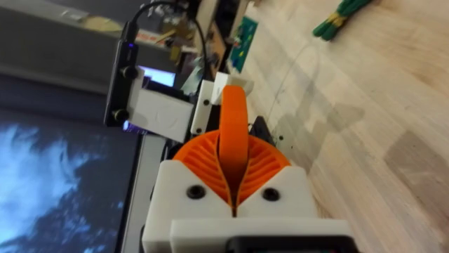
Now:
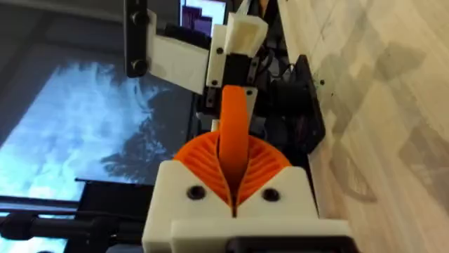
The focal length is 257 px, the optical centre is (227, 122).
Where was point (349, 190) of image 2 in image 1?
hidden
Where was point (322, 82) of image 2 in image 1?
[281, 137]
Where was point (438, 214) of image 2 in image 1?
[397, 231]
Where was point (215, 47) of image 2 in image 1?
[203, 99]
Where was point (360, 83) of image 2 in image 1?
[316, 135]
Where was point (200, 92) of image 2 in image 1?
[181, 140]
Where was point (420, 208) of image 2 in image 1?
[383, 230]
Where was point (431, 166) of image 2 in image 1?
[384, 193]
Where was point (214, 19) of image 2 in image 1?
hidden
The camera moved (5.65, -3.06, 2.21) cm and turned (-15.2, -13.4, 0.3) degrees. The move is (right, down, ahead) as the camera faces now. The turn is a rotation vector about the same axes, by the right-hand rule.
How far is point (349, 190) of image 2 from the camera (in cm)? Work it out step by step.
Same point in image 1: hidden, so can't triangulate
Depth by eye ≈ 32.0 cm
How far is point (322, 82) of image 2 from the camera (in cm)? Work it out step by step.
Same point in image 1: (281, 137)
Lens distortion: small
With the camera's turn undone = (281, 137) rotated by (15.2, 13.4, -0.3) degrees = (350, 66)
Shift in x = 350 - 322 = 28 px
Pixels from centre = 350 - 227 = 123 px
Depth = (focal length * move right - pixels from centre * move ahead) / shift = (257 * 5.65 - 123 * 2.21) / 28 = (1452.05 - 271.83) / 28 = 1180.22 / 28 = 42.2 cm
